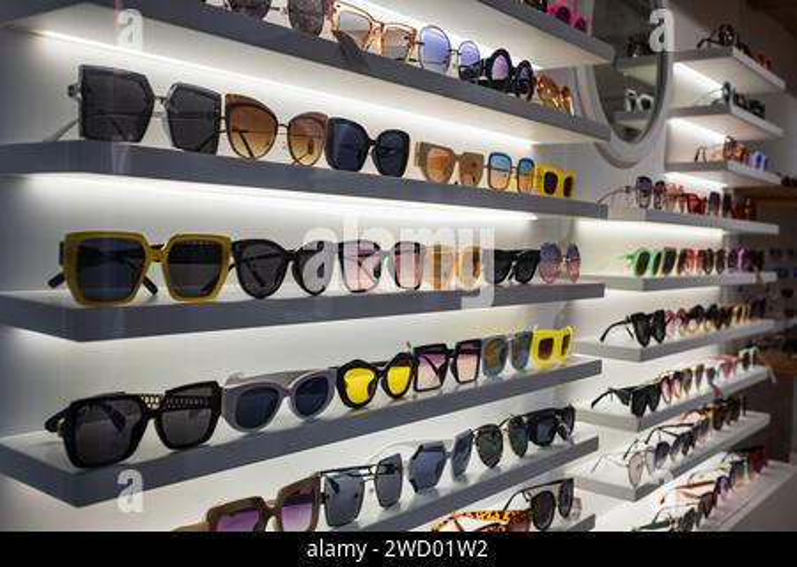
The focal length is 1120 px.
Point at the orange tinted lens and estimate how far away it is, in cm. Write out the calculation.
Pixel: (250, 130)
Opposite edges: (239, 103), (261, 156)
Size in pixels = √((261 − 239)² + (156 − 103)²) = 57 px
Real size ≈ 5.3 cm
Depth = focal length × real size ÷ size in pixels = 1120 × 5.3 ÷ 57 = 104.1 cm
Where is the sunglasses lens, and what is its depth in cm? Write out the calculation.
Pixel: (114, 105)
Opposite edges: (80, 77), (146, 130)
Size in pixels = √((146 − 80)² + (130 − 77)²) = 85 px
Real size ≈ 6.9 cm
Depth = focal length × real size ÷ size in pixels = 1120 × 6.9 ÷ 85 = 90.9 cm
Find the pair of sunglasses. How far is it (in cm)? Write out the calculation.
Pixel: (131, 419)
Opposite edges: (46, 429), (220, 406)
Size in pixels = √((220 − 46)² + (429 − 406)²) = 176 px
Real size ≈ 14.7 cm
Depth = focal length × real size ÷ size in pixels = 1120 × 14.7 ÷ 176 = 93.5 cm
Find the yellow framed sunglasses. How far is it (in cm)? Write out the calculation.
Pixel: (133, 261)
Opposite edges: (48, 282), (229, 264)
Size in pixels = √((229 − 48)² + (282 − 264)²) = 182 px
Real size ≈ 15.1 cm
Depth = focal length × real size ÷ size in pixels = 1120 × 15.1 ÷ 182 = 92.9 cm
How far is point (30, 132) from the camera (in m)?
0.970
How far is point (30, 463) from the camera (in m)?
0.917
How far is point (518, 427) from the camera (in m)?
1.470
